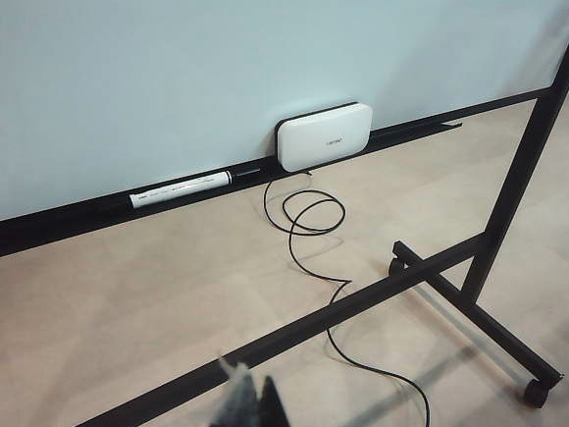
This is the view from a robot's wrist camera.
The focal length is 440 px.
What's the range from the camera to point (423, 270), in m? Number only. 0.893
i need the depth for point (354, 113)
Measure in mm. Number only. 535
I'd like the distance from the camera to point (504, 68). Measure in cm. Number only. 68.1
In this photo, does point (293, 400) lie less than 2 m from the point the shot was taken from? yes
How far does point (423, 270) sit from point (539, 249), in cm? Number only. 82.4
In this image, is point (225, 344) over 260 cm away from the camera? no
